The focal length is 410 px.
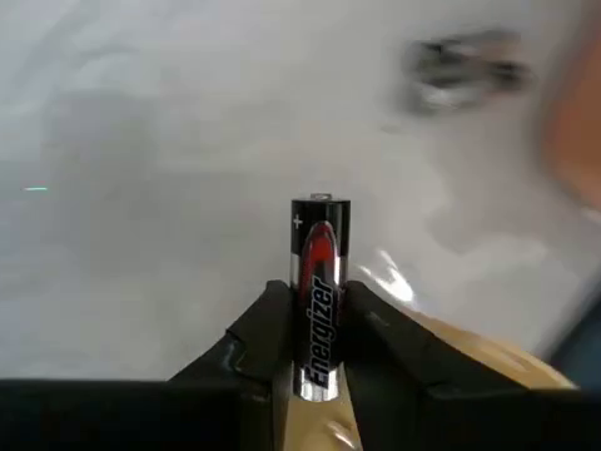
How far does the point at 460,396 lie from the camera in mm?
46

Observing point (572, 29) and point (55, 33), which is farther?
point (572, 29)

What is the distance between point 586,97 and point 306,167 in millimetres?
126

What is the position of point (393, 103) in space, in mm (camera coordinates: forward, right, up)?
(168, 37, 49)

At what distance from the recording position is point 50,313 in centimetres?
12.8

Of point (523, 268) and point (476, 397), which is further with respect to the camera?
point (523, 268)

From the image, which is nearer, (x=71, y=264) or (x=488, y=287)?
(x=71, y=264)

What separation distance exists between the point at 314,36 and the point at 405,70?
0.04 meters

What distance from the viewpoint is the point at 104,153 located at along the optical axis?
125 millimetres

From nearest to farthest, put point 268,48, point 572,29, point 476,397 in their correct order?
point 476,397, point 268,48, point 572,29

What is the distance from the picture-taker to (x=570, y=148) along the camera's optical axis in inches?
7.42

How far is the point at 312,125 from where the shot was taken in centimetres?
15.5

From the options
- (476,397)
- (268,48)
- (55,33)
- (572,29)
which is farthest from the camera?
(572,29)

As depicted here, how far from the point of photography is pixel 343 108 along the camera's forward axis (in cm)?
15.9

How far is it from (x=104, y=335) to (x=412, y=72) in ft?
0.51

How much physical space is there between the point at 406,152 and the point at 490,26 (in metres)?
0.06

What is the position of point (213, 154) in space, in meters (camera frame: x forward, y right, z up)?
(0.141, -0.031, 0.025)

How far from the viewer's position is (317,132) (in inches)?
6.16

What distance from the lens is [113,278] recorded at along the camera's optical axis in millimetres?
134

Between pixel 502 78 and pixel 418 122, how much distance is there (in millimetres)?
37

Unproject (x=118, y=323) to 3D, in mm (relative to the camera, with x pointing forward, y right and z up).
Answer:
(138, -65, -35)

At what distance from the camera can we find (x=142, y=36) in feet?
0.40

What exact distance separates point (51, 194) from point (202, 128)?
0.05 meters
